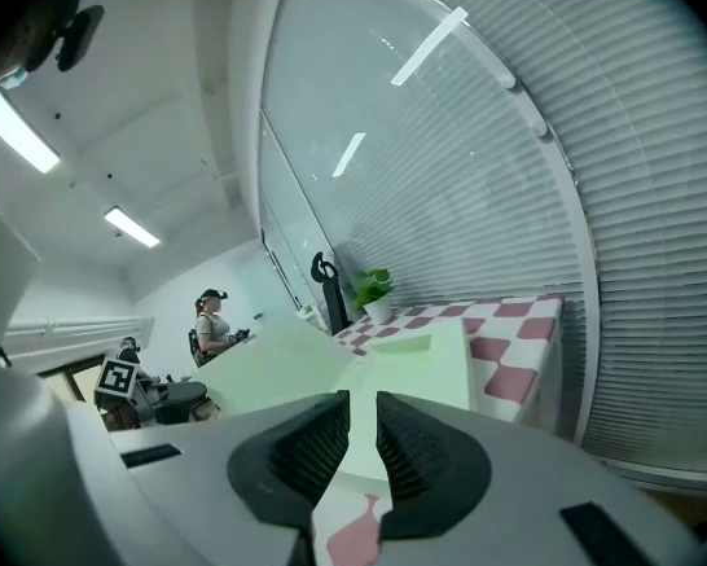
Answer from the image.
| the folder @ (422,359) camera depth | 15.0in |
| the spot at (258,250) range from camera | 154.2in |
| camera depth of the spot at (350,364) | 18.9in |
